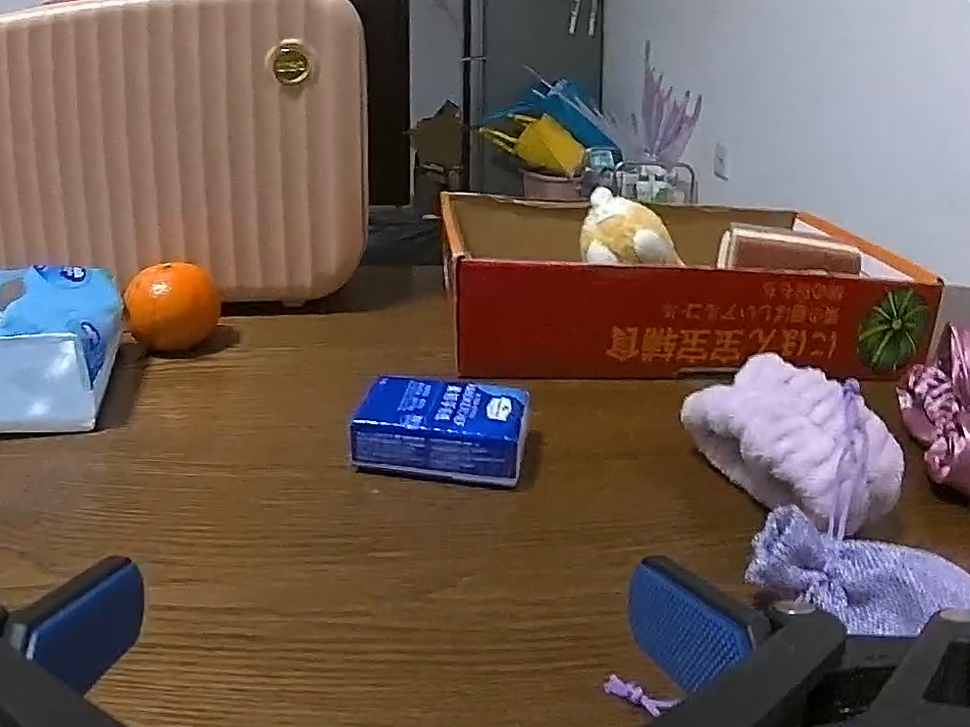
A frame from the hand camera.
In the wrist camera image, does the lavender drawstring bag at column 904, row 593 need to be moved right or left to be at the wipes pack at column 16, row 349?
=> Left.
In image coordinates, is the pink case at column 164, row 135 located right or left of the lavender drawstring bag at column 904, row 593?
=> Left.
to bring the fluffy lilac pouch to the lavender drawstring bag at column 904, row 593, closer to camera or farther from camera?
=> Closer.
quick one: in the image, would the fluffy lilac pouch go down or up to get to the pink case at column 164, row 135?
=> Up.
